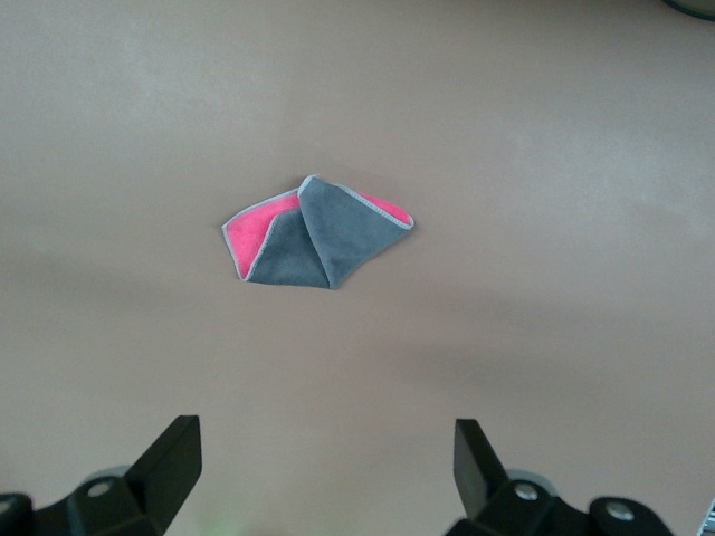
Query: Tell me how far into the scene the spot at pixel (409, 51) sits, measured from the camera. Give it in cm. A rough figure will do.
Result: 52cm.
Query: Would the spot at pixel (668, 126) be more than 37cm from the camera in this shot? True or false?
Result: True.
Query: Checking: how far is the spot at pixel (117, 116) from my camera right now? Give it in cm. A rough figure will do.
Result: 53cm.
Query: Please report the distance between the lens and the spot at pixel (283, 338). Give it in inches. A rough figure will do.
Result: 23in.
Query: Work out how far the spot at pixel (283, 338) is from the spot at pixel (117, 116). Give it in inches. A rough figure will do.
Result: 14in.
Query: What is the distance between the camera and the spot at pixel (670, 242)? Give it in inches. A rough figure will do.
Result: 23in.
